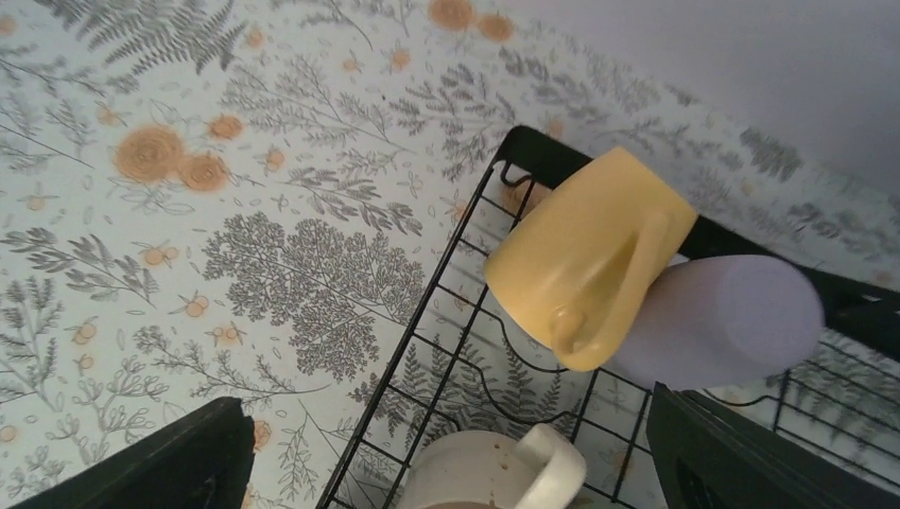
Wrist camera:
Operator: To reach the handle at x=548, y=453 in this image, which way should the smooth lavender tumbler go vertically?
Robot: down
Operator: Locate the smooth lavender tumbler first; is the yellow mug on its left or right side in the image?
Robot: left
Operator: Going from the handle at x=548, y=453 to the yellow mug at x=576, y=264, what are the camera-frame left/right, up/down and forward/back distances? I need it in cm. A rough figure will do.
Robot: 2 centimetres right, 9 centimetres up, 1 centimetre forward
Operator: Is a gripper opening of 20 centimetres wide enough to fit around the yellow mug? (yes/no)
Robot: yes
